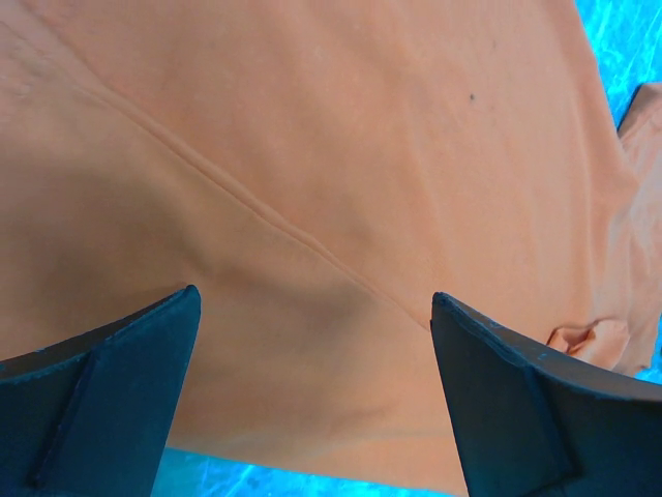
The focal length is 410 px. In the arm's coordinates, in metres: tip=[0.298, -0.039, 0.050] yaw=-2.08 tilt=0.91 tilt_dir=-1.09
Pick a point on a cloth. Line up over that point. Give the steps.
Cloth: at (323, 163)
Spot straight below the gripper: (264, 278)
Offset right in the picture ≈ 0.029 m
Offset up in the picture ≈ 0.052 m
Picture right, in the arm's axes = (cos(yaw), sin(yaw)) = (cos(-2.08), sin(-2.08)) = (-0.487, -0.873)
Picture up, in the arm's axes = (-sin(yaw), cos(yaw)) = (0.873, -0.487)
Move = offset right · picture right + offset up · picture up = 0.029 · (-0.487, -0.873) + 0.052 · (0.873, -0.487) = (0.031, -0.051) m
Target = tip + move = (0.298, -0.039) + (0.031, -0.051) = (0.329, -0.090) m
Distance to move = √(0.031² + (-0.051)²) = 0.060 m
Lined up to begin with (within 0.02 m)? 0.060 ≥ 0.02, so no
